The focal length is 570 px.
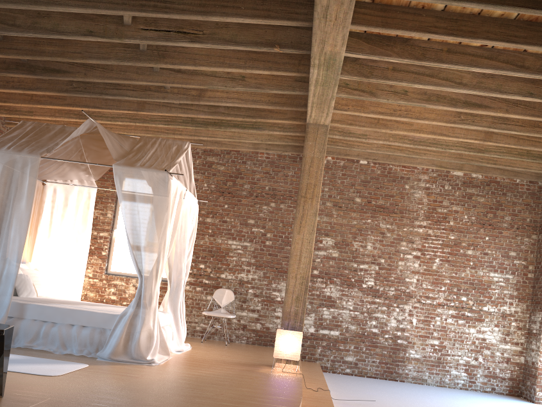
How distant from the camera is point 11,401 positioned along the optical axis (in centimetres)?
370

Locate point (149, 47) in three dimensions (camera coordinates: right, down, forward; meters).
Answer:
(-1.35, -1.71, 6.56)

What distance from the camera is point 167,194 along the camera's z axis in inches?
250

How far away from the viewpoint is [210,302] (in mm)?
9624

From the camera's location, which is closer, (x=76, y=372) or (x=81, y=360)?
(x=76, y=372)

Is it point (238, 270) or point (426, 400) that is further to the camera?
point (238, 270)

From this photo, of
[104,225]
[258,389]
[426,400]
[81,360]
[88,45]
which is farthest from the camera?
[104,225]

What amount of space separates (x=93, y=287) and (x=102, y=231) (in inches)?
38.7

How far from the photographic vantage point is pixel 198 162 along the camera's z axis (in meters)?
10.0

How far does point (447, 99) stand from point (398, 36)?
1.45 meters

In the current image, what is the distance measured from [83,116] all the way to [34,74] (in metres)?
1.77

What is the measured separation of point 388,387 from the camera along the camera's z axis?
8.47m

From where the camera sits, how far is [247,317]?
955 cm

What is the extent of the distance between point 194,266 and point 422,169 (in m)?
4.26

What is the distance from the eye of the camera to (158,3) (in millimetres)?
5372

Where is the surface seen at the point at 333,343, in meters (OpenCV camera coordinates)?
(1.08, 2.37, 9.42)

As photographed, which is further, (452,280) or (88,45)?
(452,280)

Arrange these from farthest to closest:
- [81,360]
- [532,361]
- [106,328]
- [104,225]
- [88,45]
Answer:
1. [104,225]
2. [532,361]
3. [88,45]
4. [106,328]
5. [81,360]

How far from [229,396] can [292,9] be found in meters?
3.47

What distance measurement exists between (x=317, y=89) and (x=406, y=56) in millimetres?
963

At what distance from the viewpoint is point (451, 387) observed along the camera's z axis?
9215mm

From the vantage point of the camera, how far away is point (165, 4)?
537 cm

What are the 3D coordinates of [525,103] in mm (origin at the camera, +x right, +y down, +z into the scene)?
(3045, -1191, 6880)
